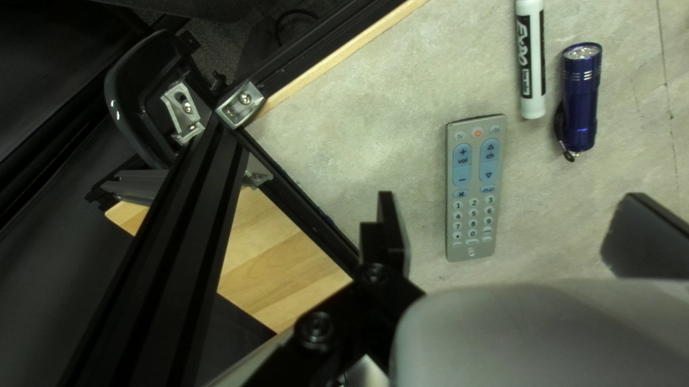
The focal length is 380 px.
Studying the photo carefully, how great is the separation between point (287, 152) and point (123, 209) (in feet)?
0.520

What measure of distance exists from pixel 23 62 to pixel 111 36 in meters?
0.285

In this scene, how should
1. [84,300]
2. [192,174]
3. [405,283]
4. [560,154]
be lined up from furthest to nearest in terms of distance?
[84,300] > [560,154] > [192,174] > [405,283]

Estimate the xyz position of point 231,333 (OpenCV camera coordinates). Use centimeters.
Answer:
(-15.6, 19.3, 53.1)

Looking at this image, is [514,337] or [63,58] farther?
[63,58]

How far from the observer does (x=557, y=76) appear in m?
0.305

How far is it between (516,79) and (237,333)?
0.462m

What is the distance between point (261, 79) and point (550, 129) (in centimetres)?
24.8

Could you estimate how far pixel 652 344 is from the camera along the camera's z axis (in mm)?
67

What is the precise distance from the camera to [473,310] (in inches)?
2.98

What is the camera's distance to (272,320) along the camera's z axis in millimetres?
459

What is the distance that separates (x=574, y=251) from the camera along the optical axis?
0.436 metres

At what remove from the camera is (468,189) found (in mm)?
336

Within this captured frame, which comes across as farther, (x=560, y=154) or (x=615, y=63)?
(x=560, y=154)

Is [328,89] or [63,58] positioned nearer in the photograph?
[328,89]

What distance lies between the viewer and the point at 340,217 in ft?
1.216

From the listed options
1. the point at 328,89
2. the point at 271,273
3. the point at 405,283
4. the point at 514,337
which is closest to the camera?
the point at 514,337

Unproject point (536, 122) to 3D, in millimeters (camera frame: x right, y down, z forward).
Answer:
(165, -62, 329)

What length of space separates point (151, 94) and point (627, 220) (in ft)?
1.041

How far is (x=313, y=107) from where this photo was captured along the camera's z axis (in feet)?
0.986

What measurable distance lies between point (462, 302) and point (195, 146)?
0.687 feet

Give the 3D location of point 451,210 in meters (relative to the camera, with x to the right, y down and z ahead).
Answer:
(0.097, 0.015, 0.348)

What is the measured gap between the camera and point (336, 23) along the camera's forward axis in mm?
270
